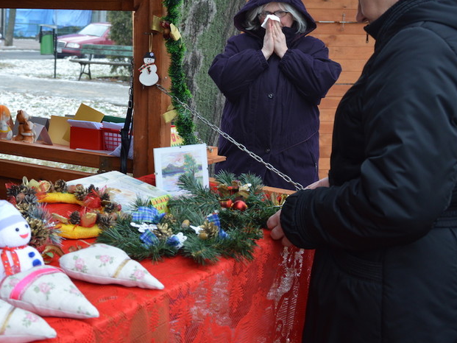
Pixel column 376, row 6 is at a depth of 6 ft.
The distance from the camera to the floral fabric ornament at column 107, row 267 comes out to 6 ft.
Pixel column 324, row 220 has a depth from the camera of 6 ft.
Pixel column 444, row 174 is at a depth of 5 ft.
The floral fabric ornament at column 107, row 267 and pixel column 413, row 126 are 2 ft apart.
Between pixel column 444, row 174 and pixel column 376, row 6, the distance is 1 ft.
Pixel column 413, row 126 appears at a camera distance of 5 ft.
